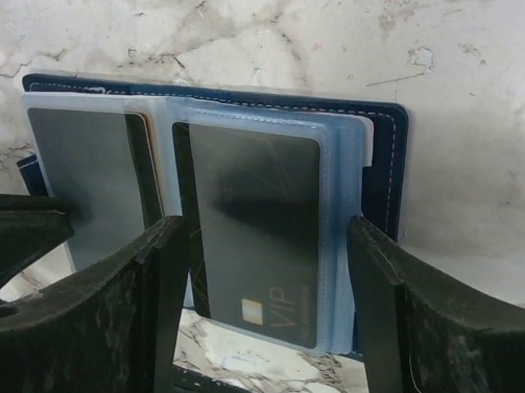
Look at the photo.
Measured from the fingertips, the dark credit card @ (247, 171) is 19 millimetres away.
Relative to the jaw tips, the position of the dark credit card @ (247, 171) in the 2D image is higher.
